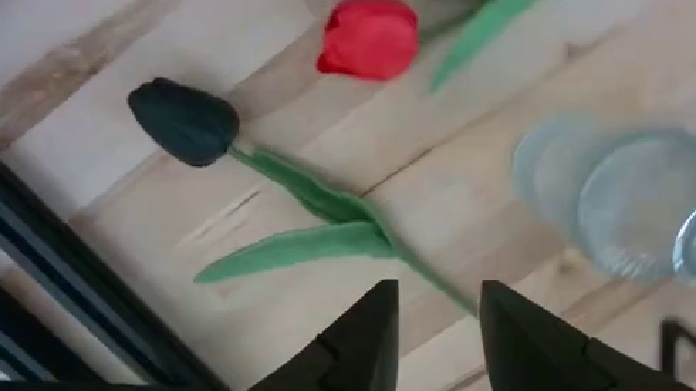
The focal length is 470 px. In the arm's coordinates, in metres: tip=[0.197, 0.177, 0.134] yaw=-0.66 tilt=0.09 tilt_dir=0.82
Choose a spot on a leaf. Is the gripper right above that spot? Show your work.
Leaf: at (354, 238)
Going straight down, the gripper lands at: (423, 186)
Error right in the picture: about -0.037 m
Error up in the picture: about -0.024 m
Picture right, in the arm's axes = (cos(yaw), sin(yaw)) = (cos(-0.66), sin(-0.66)) = (0.790, -0.613)
Picture up, in the arm's axes = (-sin(yaw), cos(yaw)) = (0.613, 0.790)
Move = error right * picture right + error up * picture up = -0.037 * (0.790, -0.613) + (-0.024) * (0.613, 0.790) = (-0.044, 0.004) m
Goal = tip + move = (0.197, 0.177) + (-0.044, 0.004) = (0.153, 0.181) m
Length of the move = sqrt((-0.044)^2 + 0.004^2) = 0.044 m
Lined up (within 0.02 m)? 0.044 >= 0.02, so no
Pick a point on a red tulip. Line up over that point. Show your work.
Red tulip: at (372, 24)
Going straight down, the gripper lands at: (423, 186)
Error right in the picture: about -0.026 m
Error up in the picture: about 0.079 m
Picture right, in the arm's axes = (cos(yaw), sin(yaw)) = (cos(-0.66), sin(-0.66)) = (0.790, -0.613)
Picture up, in the arm's axes = (-sin(yaw), cos(yaw)) = (0.613, 0.790)
Move = error right * picture right + error up * picture up = -0.026 * (0.790, -0.613) + 0.079 * (0.613, 0.790) = (0.028, 0.078) m
Goal = tip + move = (0.197, 0.177) + (0.028, 0.078) = (0.225, 0.255) m
Length of the move = sqrt(0.028^2 + 0.078^2) = 0.083 m
Already lined up (within 0.02 m)? 0.083 >= 0.02, so no
